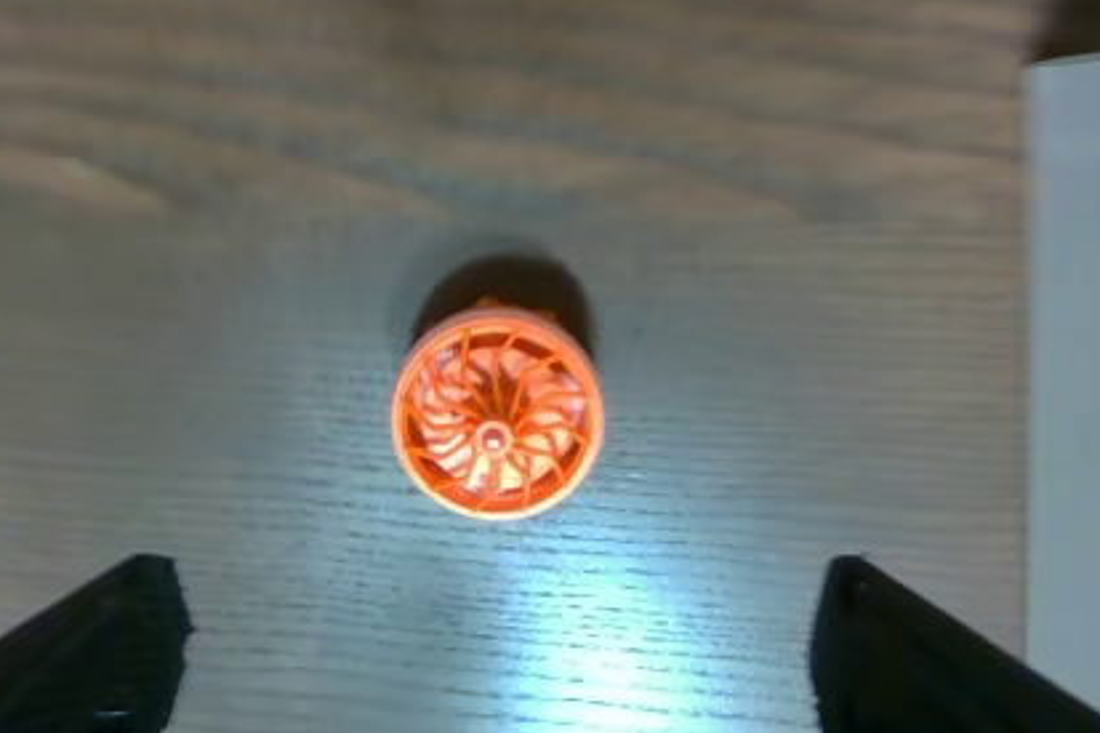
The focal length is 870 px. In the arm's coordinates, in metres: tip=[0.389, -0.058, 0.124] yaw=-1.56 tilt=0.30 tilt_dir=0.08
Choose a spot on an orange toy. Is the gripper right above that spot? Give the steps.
Orange toy: pixel (496, 393)
Going straight down, the gripper lands at: (488, 366)
Gap right in the picture ≈ 0.002 m
Gap up in the picture ≈ -0.006 m
Picture right, in the arm's axes = (cos(yaw), sin(yaw)) = (cos(-1.56), sin(-1.56)) = (0.011, -1.000)
Picture up, in the arm's axes = (-sin(yaw), cos(yaw)) = (1.000, 0.011)
Move = gap right · picture right + gap up · picture up = 0.002 · (0.011, -1.000) + (-0.006) · (1.000, 0.011) = (-0.006, -0.002) m
New position = tip + move = (0.389, -0.058) + (-0.006, -0.002) = (0.383, -0.060) m
Length of the move = √((-0.006)² + (-0.002)²) = 0.006 m
Lined up (within 0.02 m)? 0.006 < 0.02, so yes
